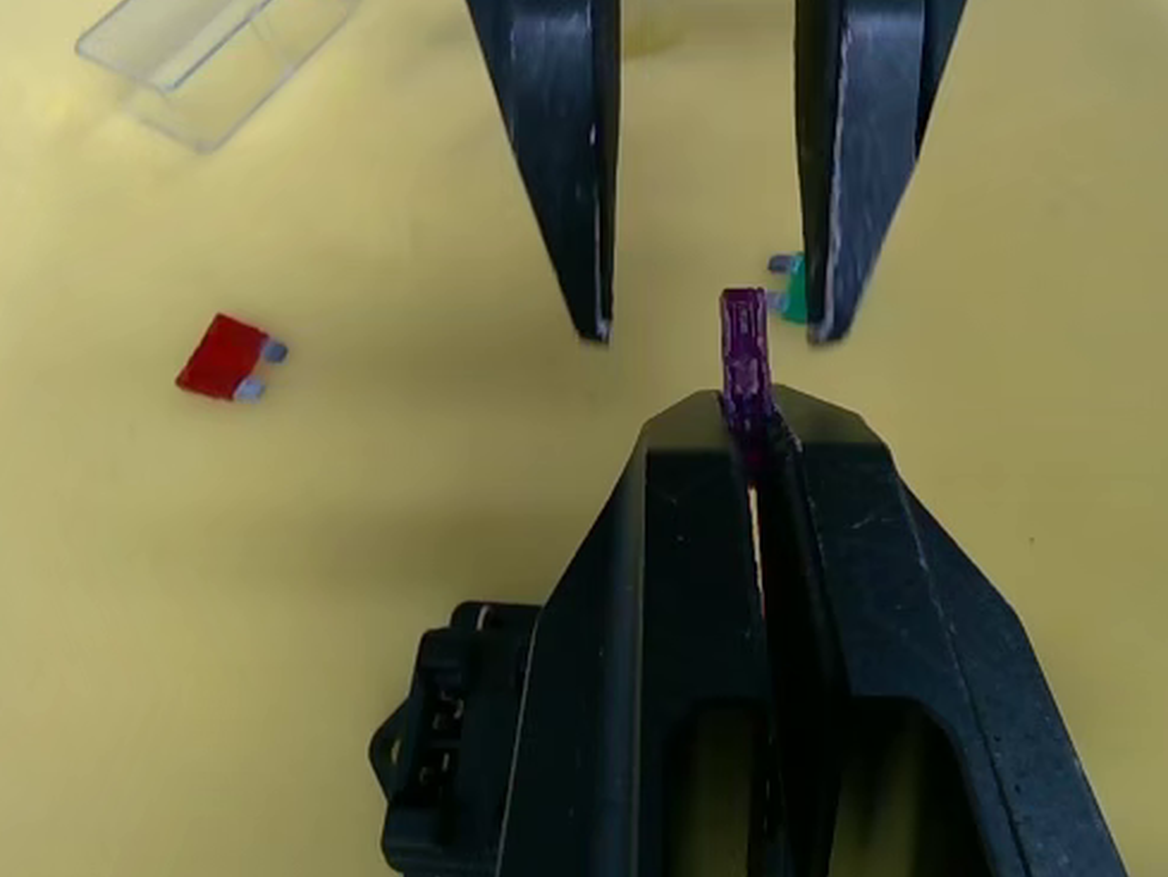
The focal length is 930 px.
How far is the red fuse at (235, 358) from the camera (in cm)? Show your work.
Real span ≈ 1.9 cm
Endpoints: (212, 398), (256, 326)
Span in pixels = sqrt((256 - 212)^2 + (398 - 326)^2) = 84 px
Depth = focal length * real span / span in pixels = 930 * 1.9 / 84 = 21.0 cm
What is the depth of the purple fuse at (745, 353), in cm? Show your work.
Real span ≈ 1.6 cm
Endpoints: (742, 287), (751, 468)
Span in pixels = sqrt((751 - 742)^2 + (468 - 287)^2) = 181 px
Depth = focal length * real span / span in pixels = 930 * 1.6 / 181 = 8.2 cm
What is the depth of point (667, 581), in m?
0.065
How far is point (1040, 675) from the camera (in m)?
0.063
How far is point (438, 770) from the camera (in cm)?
14.3
